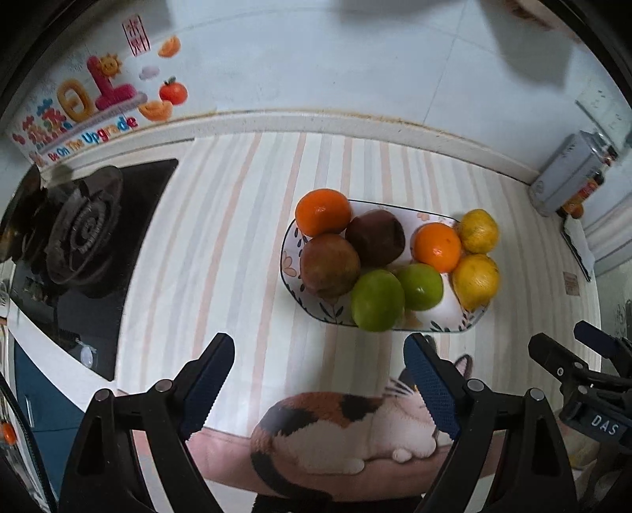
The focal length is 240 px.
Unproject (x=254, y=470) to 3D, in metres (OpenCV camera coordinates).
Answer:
(-0.077, 0.246, 0.210)

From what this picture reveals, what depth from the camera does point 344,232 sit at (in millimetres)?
265

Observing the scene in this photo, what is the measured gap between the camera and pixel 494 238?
0.24 meters

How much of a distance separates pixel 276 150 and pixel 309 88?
11.9 cm

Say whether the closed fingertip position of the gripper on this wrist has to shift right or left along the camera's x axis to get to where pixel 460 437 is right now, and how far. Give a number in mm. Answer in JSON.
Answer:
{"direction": "right", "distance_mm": 41}

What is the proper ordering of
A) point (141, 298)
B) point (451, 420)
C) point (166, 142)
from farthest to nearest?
1. point (166, 142)
2. point (141, 298)
3. point (451, 420)

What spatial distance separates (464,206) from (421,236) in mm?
151

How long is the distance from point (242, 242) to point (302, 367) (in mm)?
176

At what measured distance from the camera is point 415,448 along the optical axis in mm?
220

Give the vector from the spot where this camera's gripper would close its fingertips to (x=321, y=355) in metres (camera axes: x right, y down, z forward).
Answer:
(0.004, 0.064, 0.133)

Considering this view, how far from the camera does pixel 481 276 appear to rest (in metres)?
0.23

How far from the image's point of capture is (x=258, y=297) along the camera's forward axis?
0.939 ft

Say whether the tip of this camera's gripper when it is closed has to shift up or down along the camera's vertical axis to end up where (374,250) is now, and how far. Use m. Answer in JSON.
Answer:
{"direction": "up", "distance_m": 0.053}

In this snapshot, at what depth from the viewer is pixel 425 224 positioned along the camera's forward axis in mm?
300

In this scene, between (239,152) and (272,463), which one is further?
(239,152)

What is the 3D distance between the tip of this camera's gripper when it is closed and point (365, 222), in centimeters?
15.1

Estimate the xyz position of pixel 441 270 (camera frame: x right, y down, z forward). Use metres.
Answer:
(0.145, 0.003, 0.259)

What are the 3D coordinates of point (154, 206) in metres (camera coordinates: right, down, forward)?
(-0.274, -0.105, 0.331)

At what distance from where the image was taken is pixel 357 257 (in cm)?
24.0

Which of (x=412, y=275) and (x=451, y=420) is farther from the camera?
(x=412, y=275)

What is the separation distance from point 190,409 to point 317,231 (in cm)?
21.2

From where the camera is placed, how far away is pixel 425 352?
93 mm

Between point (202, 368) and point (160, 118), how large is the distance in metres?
0.51

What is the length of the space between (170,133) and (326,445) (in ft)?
1.93

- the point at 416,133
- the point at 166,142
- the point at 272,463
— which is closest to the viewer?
the point at 272,463

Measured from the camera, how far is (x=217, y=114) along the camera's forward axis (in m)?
0.35

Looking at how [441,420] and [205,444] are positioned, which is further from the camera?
[205,444]
